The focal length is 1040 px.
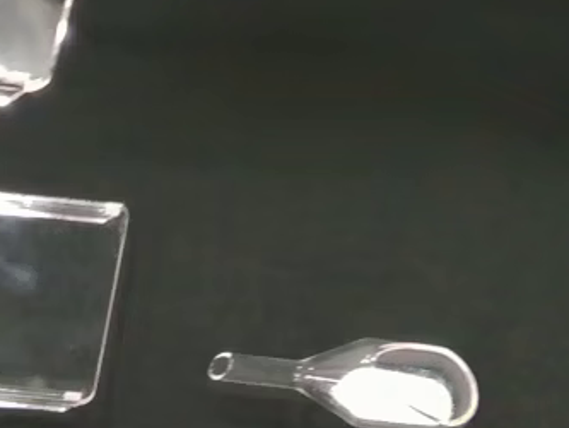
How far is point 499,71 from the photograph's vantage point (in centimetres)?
53.6

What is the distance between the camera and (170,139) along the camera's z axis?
0.50 meters

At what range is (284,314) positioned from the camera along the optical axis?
44.9 centimetres

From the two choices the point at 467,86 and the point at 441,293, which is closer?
the point at 441,293

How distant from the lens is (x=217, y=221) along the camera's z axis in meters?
0.47

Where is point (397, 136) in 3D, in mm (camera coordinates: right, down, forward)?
(55, -38, 508)

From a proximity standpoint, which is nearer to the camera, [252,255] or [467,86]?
[252,255]

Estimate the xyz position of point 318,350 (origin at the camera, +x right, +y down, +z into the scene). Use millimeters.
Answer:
(14, 57, 441)

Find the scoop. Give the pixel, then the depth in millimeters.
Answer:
[373,382], 425 millimeters

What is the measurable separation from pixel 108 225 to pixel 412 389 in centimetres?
15.1

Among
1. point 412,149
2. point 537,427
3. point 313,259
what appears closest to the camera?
point 537,427

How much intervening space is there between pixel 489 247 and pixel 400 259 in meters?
0.04

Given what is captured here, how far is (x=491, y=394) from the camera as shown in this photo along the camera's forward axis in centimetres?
43.6

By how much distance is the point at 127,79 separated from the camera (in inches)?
20.27

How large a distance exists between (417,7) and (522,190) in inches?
4.91

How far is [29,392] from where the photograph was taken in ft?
1.38

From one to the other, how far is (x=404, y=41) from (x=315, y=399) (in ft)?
0.68

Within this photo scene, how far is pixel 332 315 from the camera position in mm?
450
